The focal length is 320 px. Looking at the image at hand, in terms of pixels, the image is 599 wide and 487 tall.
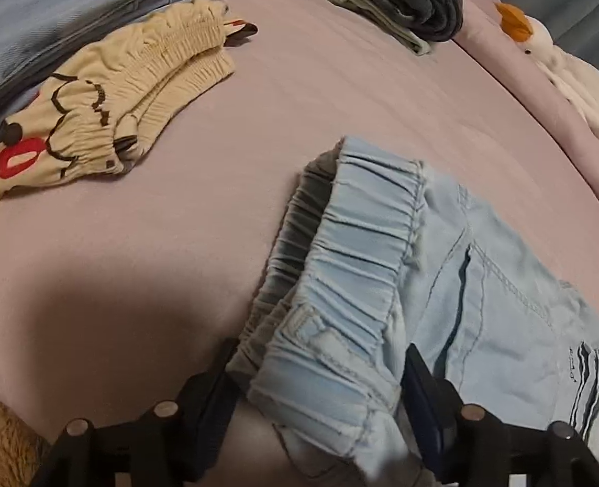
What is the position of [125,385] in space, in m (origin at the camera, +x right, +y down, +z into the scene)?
(-0.061, 0.047, 0.091)

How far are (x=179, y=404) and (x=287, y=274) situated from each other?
66mm

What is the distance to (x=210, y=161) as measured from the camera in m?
0.142

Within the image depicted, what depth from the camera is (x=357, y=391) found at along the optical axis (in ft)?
0.267

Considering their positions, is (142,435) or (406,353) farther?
(406,353)

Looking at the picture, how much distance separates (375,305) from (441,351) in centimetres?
5.6

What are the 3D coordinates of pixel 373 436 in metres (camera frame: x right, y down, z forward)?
(0.020, 0.054, 0.076)

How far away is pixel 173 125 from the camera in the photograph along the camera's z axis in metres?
0.143

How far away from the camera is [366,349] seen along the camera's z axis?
3.59 inches

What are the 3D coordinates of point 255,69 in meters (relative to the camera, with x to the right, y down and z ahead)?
(-0.030, -0.112, 0.184)

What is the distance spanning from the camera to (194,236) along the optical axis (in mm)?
124

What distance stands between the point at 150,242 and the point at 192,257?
18 mm

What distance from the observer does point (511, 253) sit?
0.559 feet

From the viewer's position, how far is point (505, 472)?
4.4 centimetres

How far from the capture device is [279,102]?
0.580 ft

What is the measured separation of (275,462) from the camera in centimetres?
9.8

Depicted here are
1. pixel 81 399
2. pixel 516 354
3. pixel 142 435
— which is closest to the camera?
pixel 142 435

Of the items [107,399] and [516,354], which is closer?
[107,399]

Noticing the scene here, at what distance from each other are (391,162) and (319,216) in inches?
1.50

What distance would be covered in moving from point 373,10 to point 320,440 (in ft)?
1.327

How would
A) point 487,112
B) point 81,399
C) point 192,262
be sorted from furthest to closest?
point 487,112, point 192,262, point 81,399

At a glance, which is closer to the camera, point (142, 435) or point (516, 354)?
point (142, 435)

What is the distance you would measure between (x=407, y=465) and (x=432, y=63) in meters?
0.405
